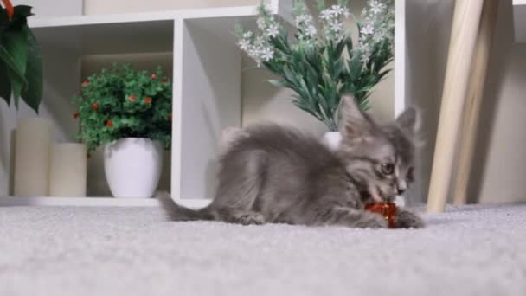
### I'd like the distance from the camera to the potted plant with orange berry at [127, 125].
The potted plant with orange berry at [127, 125] is at a depth of 1713 mm.

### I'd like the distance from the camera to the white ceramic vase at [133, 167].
The white ceramic vase at [133, 167] is at a depth of 1729 mm.

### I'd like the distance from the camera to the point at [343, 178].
The point at [343, 178] is at a depth of 1280 mm.

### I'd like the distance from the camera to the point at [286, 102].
The point at [286, 102] is at a depth of 1894 mm.

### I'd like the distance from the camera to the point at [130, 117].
The point at [130, 117] is at a depth of 1717 mm.

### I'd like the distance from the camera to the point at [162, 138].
The point at [162, 138] is at a depth of 1763 mm.

